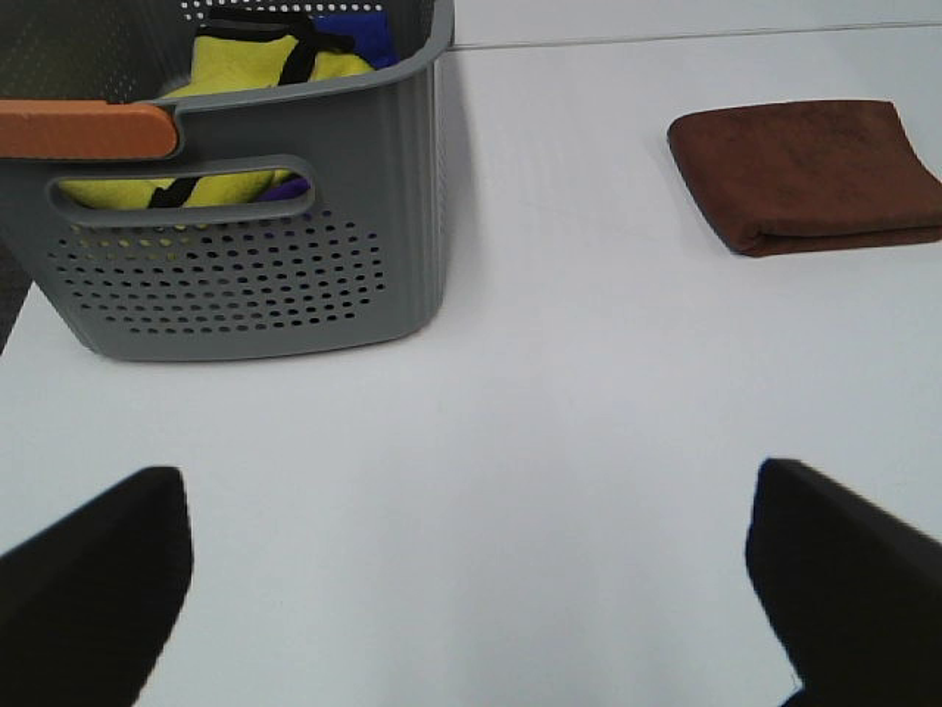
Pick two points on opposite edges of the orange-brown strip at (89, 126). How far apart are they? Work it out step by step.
True span ≈ 2.3 cm
Edges: (89, 100), (89, 159)
Apparent span = 159 - 100 = 59 px
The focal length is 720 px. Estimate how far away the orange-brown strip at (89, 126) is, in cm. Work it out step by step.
Depth = focal length · true span / apparent span = 720 · 2.3 / 59 = 28.1 cm
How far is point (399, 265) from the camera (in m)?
0.385
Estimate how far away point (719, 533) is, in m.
0.360
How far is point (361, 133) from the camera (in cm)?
31.1
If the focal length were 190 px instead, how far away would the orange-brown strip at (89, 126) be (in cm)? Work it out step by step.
Depth = focal length · true span / apparent span = 190 · 2.3 / 59 = 7.4 cm
